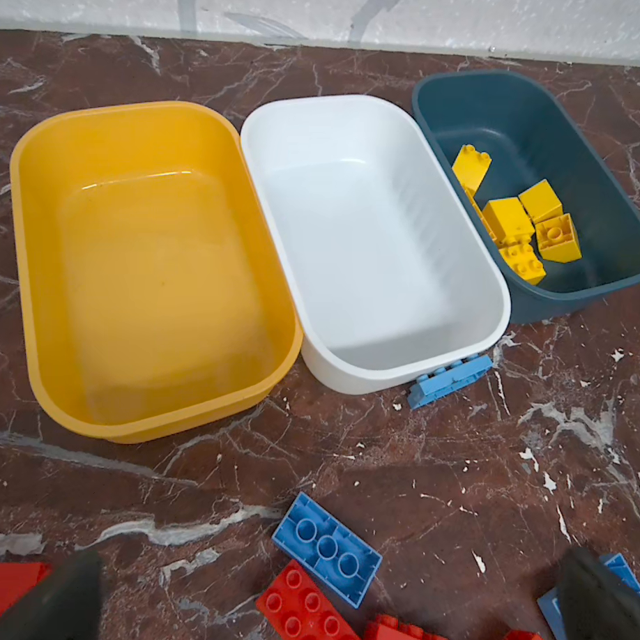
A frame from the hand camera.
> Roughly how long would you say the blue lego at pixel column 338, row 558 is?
It's 6.4 centimetres long.
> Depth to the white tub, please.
The white tub sits about 40.6 centimetres away.
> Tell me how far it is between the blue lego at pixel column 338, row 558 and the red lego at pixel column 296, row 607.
It's about 3.8 centimetres.
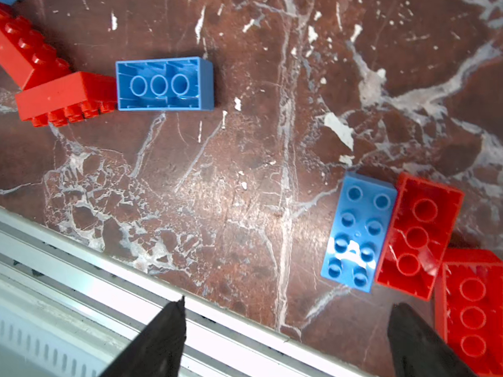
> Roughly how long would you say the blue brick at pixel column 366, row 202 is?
It's 6.5 centimetres long.
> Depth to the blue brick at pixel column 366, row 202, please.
The blue brick at pixel column 366, row 202 sits about 17.1 centimetres away.
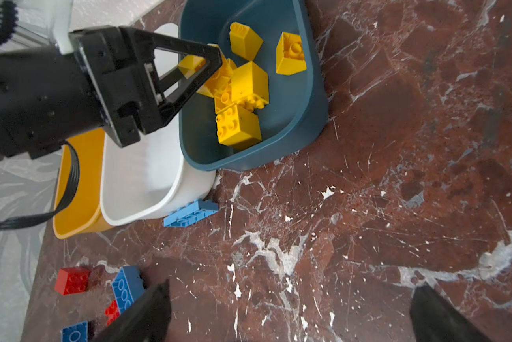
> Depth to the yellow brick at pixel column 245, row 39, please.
The yellow brick at pixel column 245, row 39 sits about 32.7 centimetres away.
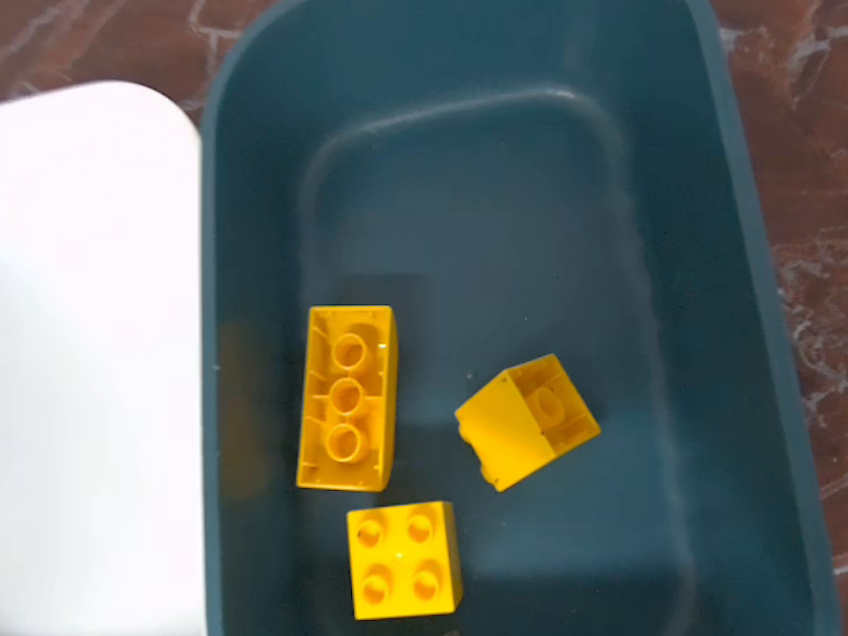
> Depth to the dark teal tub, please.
The dark teal tub sits about 24.9 centimetres away.
